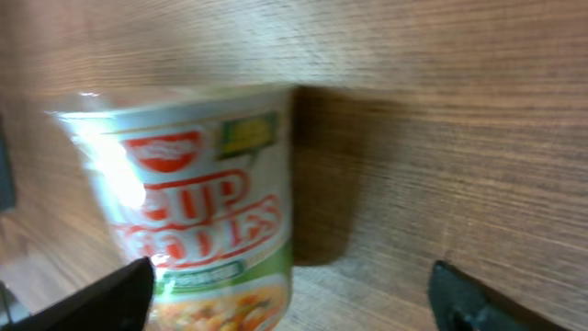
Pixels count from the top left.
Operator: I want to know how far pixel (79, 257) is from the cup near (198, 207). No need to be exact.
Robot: 36 centimeters
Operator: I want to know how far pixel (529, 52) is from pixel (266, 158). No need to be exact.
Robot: 10 centimeters
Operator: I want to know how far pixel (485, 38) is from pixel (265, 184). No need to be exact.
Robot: 9 centimeters
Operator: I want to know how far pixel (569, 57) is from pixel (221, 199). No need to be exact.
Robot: 12 centimeters
